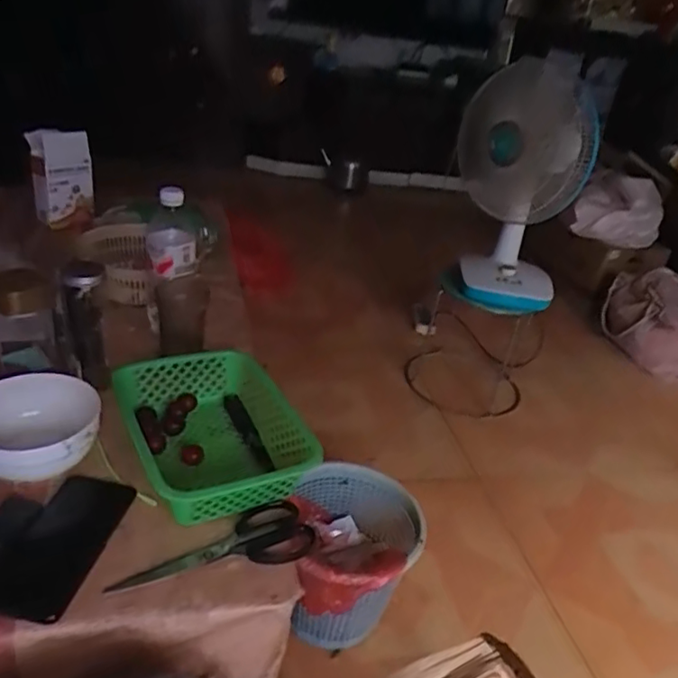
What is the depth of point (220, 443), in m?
0.683
